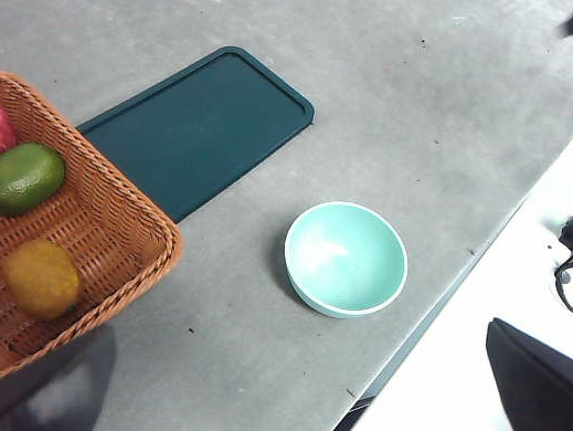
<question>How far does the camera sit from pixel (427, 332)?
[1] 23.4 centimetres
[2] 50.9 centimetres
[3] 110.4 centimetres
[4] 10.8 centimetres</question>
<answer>2</answer>
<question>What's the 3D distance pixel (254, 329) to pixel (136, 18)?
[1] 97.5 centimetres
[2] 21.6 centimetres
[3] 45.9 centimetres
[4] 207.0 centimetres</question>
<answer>3</answer>
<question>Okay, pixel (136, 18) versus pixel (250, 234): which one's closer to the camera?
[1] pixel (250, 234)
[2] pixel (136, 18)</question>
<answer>1</answer>
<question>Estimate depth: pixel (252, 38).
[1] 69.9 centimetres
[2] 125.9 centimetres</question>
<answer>1</answer>
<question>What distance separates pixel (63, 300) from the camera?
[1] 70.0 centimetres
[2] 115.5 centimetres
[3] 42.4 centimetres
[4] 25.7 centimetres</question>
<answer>3</answer>
